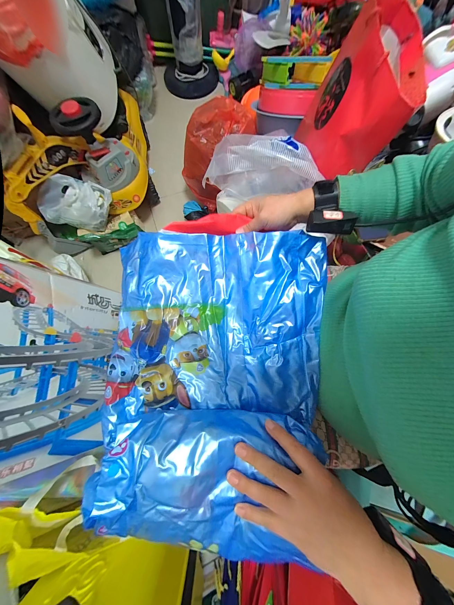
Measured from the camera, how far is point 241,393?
0.335m

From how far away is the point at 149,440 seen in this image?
10.39 inches

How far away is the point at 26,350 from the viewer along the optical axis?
43.8cm

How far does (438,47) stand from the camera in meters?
0.578

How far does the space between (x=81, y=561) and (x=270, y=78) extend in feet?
4.876

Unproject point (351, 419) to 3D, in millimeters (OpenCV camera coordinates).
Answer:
(186, 175, 322)

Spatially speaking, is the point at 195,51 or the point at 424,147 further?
the point at 195,51

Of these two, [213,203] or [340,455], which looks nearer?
[340,455]

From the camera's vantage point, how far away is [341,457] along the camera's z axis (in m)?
0.358

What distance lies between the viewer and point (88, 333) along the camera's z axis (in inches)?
21.98

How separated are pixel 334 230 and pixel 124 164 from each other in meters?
0.731

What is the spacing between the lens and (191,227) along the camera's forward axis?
1.150ft

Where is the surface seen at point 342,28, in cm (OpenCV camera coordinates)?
(42.0, -99.8, 78.4)

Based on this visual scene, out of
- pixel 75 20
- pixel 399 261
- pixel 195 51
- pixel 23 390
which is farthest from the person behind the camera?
pixel 195 51

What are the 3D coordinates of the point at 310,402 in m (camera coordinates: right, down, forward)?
(0.129, 0.155, 0.334)

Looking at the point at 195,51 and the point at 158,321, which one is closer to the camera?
the point at 158,321

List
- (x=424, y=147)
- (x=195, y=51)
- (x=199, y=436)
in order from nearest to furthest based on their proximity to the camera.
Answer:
(x=199, y=436) < (x=424, y=147) < (x=195, y=51)

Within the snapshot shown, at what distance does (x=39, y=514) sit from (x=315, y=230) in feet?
2.490

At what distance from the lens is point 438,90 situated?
605mm

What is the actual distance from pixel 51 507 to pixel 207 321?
2.079 ft

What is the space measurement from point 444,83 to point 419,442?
3.075 ft

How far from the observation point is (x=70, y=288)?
0.559 m

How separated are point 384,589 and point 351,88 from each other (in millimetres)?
759
